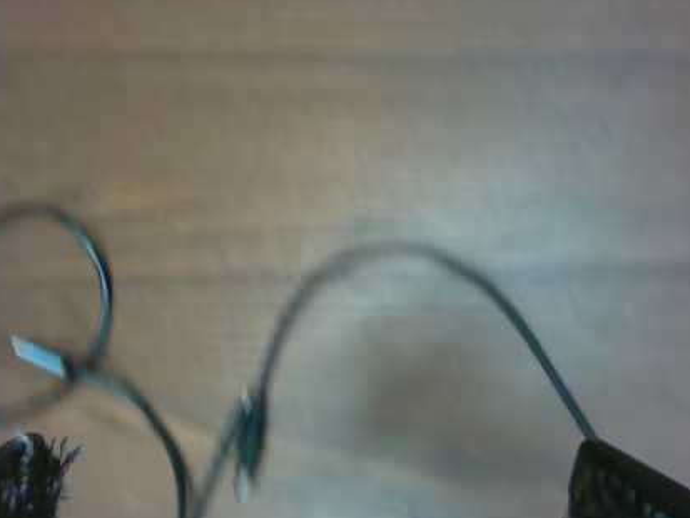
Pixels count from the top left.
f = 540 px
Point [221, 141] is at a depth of 0.309 m.
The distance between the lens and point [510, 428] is 0.261 m.
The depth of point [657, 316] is 0.255 m.
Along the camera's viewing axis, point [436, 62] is 0.291 m out.
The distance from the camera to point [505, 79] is 0.283 m.
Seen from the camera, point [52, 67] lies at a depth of 0.339 m.
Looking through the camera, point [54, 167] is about 0.329 m away.
